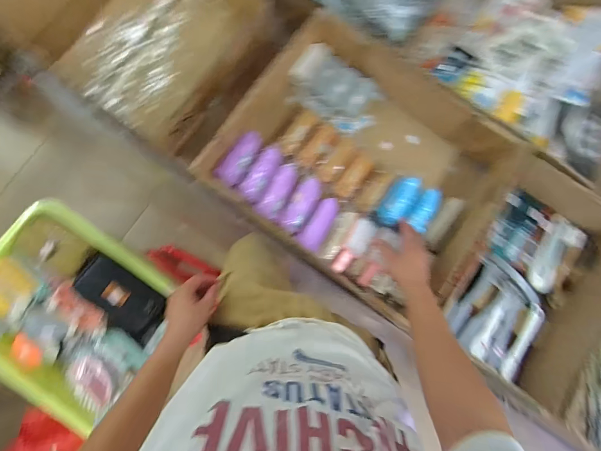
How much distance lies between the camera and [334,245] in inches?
28.10

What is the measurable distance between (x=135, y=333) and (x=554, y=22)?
4.241 feet

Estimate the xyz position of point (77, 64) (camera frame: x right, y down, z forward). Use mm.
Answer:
(-562, -405, 765)

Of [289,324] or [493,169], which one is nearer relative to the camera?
[289,324]

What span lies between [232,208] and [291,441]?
536mm

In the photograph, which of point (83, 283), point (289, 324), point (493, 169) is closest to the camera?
point (289, 324)

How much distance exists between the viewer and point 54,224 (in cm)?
70.3

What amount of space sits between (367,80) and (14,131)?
1.810 meters

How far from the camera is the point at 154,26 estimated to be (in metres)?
0.830

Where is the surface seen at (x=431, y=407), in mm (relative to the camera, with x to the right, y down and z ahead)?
(194, 273, 468)

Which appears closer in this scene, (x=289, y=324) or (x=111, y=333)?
(x=289, y=324)

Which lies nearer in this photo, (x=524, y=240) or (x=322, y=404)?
(x=322, y=404)

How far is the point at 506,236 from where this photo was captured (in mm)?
767

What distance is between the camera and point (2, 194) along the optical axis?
1455mm

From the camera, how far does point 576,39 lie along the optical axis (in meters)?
0.804

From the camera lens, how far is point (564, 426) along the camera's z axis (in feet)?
2.026

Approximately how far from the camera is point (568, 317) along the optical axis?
2.399 feet

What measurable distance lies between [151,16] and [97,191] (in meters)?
0.838

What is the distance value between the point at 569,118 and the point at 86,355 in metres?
1.322

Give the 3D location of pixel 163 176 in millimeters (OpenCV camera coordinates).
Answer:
(-636, -223, 1414)

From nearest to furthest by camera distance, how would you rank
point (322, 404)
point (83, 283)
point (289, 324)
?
point (322, 404) < point (289, 324) < point (83, 283)

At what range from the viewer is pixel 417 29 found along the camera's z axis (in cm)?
77.6

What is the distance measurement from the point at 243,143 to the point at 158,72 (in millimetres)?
336
